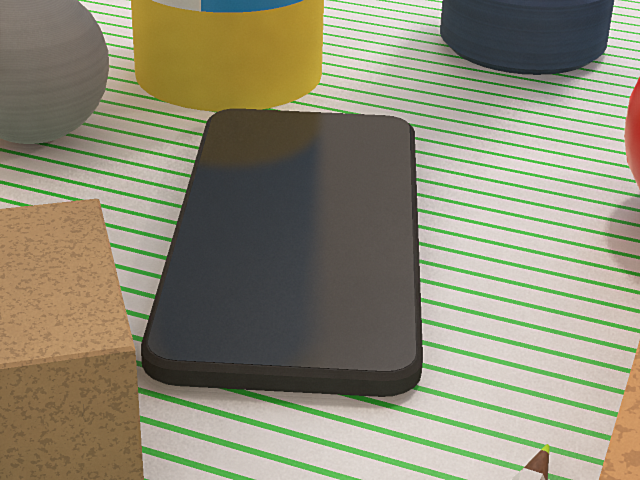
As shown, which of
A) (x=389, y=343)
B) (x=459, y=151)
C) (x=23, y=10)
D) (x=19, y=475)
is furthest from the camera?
(x=459, y=151)

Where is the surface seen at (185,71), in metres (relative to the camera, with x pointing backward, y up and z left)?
(-0.456, 0.064, 0.051)

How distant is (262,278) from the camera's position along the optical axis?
1.150 feet

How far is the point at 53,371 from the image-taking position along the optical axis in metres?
0.264

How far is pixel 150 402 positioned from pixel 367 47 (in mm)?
249

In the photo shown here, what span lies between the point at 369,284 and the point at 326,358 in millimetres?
38

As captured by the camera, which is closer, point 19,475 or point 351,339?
point 19,475

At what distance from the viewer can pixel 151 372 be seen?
32.0 cm

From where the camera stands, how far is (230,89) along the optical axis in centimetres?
45.8

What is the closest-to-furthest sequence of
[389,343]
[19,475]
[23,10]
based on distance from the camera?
1. [19,475]
2. [389,343]
3. [23,10]

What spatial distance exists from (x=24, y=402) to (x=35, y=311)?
22mm

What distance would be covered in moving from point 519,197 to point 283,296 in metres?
0.109

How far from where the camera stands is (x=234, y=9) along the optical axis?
441mm

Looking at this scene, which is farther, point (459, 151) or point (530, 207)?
point (459, 151)

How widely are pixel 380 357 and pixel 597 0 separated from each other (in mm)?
232

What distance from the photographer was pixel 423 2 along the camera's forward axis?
568 mm

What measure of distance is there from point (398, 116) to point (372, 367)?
168 mm

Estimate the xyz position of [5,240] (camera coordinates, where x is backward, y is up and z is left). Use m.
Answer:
(-0.302, 0.000, 0.079)

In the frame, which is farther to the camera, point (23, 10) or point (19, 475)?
point (23, 10)

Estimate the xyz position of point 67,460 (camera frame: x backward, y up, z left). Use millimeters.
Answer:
(-278, -51, 58)

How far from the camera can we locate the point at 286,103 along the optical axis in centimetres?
47.0

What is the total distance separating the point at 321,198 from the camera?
1.283 feet

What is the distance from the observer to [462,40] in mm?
504
